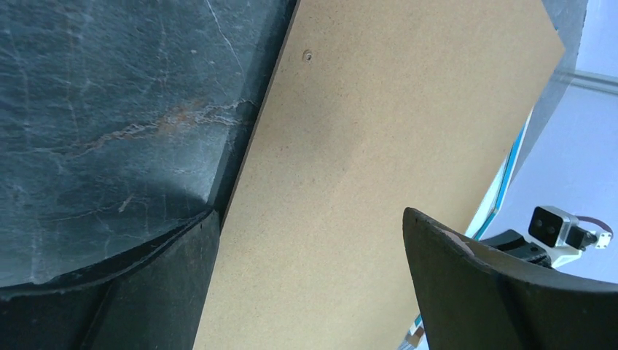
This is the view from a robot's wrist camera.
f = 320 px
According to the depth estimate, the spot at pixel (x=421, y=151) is 25.2 cm from the camera.
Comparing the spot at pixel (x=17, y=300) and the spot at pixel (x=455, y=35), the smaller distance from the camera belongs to the spot at pixel (x=17, y=300).
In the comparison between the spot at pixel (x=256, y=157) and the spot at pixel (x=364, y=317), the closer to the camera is the spot at pixel (x=256, y=157).
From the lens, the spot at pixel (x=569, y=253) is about 36.8 cm away.
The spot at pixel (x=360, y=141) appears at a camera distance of 19.2 cm.
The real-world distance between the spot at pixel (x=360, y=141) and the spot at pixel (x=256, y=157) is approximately 7.2 cm.
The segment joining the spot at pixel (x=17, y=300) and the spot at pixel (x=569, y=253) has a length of 47.7 cm.
